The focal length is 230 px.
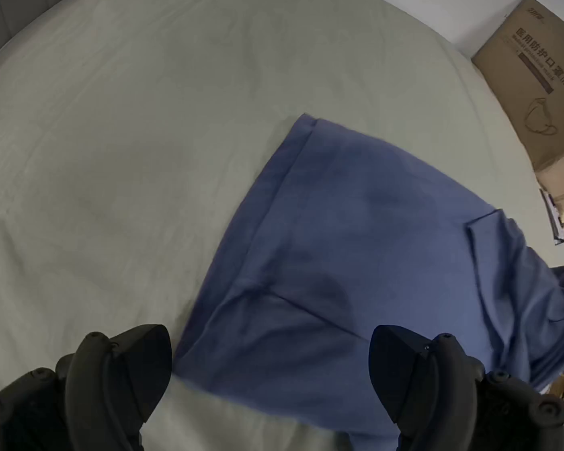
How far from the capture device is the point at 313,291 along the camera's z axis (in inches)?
4.79

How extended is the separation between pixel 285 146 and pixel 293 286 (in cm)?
8.8

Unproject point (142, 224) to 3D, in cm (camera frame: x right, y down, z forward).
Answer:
(-7.5, -0.1, 10.7)

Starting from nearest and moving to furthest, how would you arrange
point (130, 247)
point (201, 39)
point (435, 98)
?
point (130, 247), point (201, 39), point (435, 98)

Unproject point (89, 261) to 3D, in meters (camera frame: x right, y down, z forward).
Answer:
(-0.103, 0.020, 0.093)

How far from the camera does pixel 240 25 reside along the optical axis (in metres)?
0.187

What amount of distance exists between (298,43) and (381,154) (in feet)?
0.518

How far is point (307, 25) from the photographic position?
8.63 inches

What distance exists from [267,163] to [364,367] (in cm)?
13.5

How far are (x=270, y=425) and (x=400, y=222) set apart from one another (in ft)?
0.498

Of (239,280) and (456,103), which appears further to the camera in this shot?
(456,103)

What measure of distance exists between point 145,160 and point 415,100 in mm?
282

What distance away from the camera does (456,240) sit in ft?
0.512

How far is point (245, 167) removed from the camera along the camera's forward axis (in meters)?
0.132

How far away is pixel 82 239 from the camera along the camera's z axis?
9.5 cm

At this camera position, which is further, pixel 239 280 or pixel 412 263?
pixel 412 263

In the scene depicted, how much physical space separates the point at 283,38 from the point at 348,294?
254 mm

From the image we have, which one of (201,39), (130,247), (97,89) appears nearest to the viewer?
(130,247)

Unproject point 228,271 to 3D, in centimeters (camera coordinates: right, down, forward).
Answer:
(-2.7, 2.4, 11.2)

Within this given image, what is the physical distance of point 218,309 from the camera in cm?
10.6

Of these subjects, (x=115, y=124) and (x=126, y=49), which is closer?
(x=115, y=124)

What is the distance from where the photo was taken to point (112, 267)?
9.6 cm

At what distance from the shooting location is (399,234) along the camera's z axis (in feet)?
0.477
